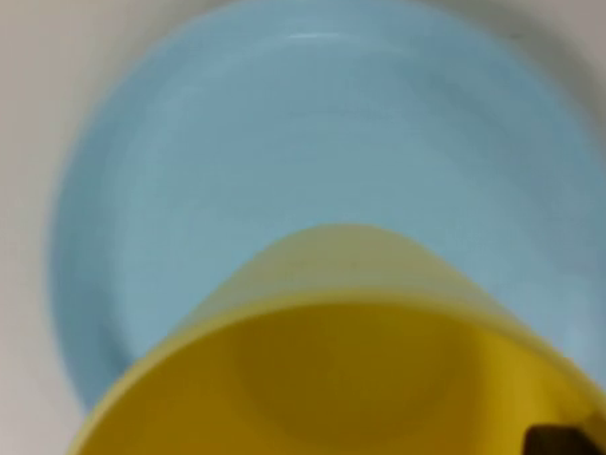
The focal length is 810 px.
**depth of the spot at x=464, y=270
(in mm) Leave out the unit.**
297

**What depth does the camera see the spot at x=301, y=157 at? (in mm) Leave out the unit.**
296

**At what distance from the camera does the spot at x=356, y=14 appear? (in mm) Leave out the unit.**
293

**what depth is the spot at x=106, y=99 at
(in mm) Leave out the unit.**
293

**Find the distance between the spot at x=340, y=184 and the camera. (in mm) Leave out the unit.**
296

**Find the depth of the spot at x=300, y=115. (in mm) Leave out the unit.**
295

